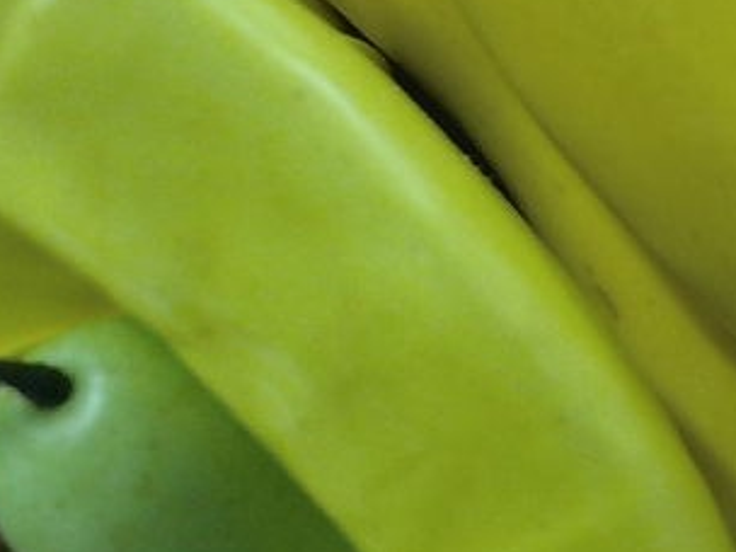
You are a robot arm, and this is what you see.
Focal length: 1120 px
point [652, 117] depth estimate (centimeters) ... 13
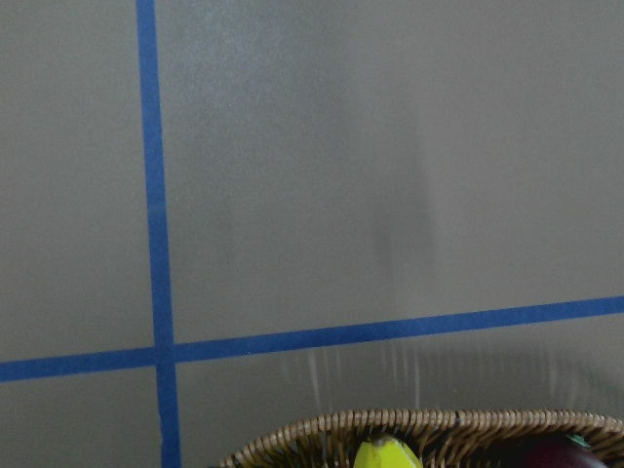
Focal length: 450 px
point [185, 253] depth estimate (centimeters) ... 24
